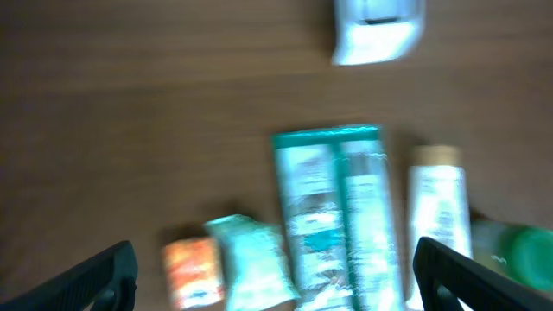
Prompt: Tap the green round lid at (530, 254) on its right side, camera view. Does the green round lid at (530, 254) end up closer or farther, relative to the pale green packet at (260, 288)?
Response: closer

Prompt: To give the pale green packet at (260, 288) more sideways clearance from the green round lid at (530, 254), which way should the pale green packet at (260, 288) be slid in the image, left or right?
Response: left

